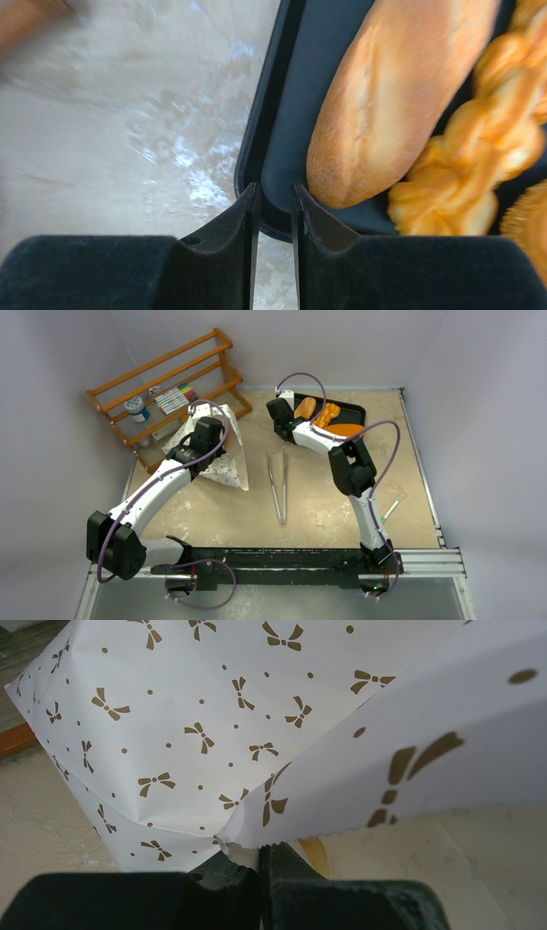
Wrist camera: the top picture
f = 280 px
> Find the distance between the baguette-shaped loaf seen at <387, 104> and the camera.
153 mm.
> Estimate how far the braided bun seen at <477, 155> sits to the left or right of the gripper tips.
Right by 119 mm.
> How far to go forward till I'm level with the tray seen at <256, 152>?
44 mm.
> How far to the side of the end effector does the baguette-shaped loaf seen at <387, 104> lie?
Right by 61 mm.
> Compared with the jaws, is the tray seen at <256, 152> on the left or the right?
Left.
